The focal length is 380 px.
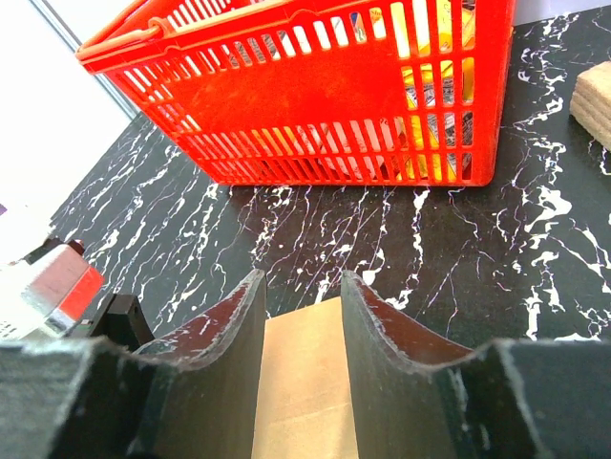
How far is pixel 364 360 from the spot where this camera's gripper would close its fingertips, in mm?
58

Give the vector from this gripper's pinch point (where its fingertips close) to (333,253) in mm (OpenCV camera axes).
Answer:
(29, 3, 264)

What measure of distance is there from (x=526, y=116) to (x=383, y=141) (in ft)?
0.646

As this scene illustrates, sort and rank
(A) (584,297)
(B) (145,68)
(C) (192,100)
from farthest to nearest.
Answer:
(C) (192,100)
(B) (145,68)
(A) (584,297)

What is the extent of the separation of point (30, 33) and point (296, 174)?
2.209 ft

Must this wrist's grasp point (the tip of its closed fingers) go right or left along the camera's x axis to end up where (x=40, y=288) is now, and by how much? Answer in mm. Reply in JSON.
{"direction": "left", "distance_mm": 95}

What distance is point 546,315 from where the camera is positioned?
29.4 cm

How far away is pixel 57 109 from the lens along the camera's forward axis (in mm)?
780

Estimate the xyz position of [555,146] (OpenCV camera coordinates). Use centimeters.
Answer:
(25.9, -9.2, 39.1)

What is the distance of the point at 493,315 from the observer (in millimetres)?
310

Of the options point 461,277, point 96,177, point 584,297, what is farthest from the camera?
point 96,177

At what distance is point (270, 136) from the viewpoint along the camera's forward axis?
0.423 m

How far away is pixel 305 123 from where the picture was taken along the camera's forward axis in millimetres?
384

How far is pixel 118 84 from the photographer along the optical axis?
1.367 ft

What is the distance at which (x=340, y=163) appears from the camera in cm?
42.9

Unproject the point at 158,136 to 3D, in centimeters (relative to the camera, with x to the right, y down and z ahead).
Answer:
(-31.9, -20.5, 78.5)

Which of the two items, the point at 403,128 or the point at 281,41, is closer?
the point at 281,41

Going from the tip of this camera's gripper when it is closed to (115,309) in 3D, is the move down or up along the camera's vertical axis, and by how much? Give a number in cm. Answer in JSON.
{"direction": "down", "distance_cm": 2.4}

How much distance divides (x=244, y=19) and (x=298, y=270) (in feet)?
0.810

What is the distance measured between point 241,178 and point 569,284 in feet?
1.309

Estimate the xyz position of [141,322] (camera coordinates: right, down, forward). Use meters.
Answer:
(-0.104, 0.055, 0.230)

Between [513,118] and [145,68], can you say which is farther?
[513,118]

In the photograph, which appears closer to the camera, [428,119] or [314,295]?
[428,119]

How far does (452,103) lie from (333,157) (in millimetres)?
142

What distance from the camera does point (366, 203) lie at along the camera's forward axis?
44.3cm

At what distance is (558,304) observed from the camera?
0.969 feet

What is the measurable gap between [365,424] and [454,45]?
0.865ft
